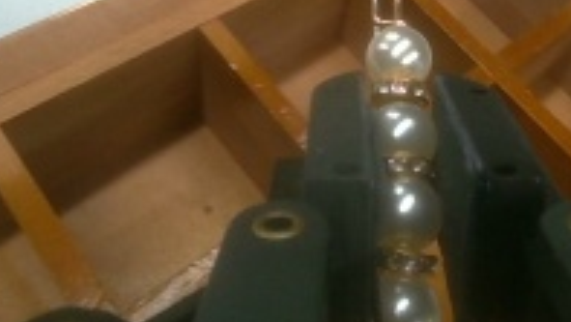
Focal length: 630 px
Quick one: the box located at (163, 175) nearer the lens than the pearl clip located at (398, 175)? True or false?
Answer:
False
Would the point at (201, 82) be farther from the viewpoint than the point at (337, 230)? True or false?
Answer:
True
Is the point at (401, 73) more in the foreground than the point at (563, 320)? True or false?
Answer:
False
